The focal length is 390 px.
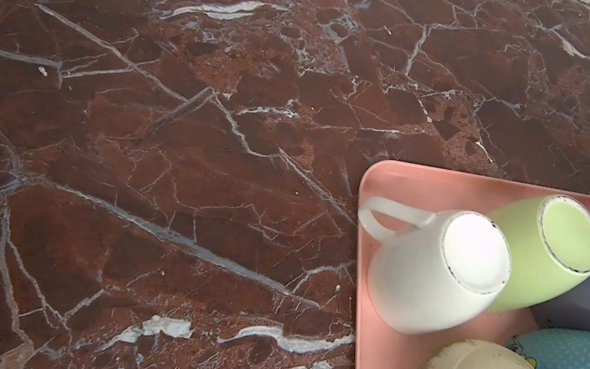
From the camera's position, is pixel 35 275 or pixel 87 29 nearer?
pixel 35 275

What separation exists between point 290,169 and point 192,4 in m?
0.182

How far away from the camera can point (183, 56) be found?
37.6 cm

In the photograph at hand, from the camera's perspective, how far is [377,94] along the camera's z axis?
0.399 metres

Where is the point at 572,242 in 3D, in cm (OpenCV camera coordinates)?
(19.9, 3.9, 24.7)

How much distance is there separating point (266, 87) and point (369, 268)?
0.610 ft

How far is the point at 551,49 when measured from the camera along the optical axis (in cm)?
47.8

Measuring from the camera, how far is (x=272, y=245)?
1.059 feet

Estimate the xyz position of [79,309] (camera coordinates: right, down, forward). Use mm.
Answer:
(-140, 79, 288)

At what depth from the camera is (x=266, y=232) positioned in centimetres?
32.7

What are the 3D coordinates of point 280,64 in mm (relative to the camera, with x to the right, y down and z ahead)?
(-11, -110, 391)

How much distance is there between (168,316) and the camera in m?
0.294

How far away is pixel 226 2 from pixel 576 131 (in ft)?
1.409

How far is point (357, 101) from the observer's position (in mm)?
391

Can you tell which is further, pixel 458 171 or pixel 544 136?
pixel 544 136

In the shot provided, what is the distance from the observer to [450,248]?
0.231 metres

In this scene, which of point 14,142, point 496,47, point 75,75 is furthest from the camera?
point 496,47

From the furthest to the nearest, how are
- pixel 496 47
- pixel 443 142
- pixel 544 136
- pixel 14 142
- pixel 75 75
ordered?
1. pixel 496 47
2. pixel 544 136
3. pixel 443 142
4. pixel 75 75
5. pixel 14 142

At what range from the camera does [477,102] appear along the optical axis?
420 mm

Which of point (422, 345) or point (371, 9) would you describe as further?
point (371, 9)

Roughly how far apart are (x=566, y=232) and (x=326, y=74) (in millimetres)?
257

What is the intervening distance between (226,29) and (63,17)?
0.428 feet

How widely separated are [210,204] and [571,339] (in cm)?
29.9
